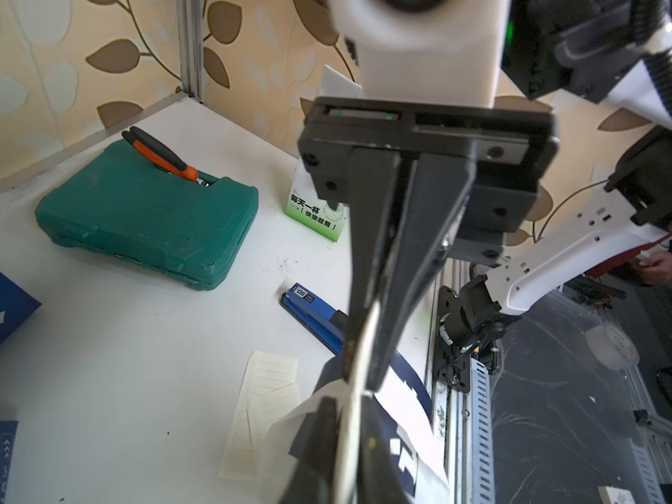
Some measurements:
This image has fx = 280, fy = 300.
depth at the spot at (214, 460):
33.3 centimeters.
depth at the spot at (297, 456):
13.3 centimeters.
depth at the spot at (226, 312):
43.3 centimeters.
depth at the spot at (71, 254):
40.8 centimeters.
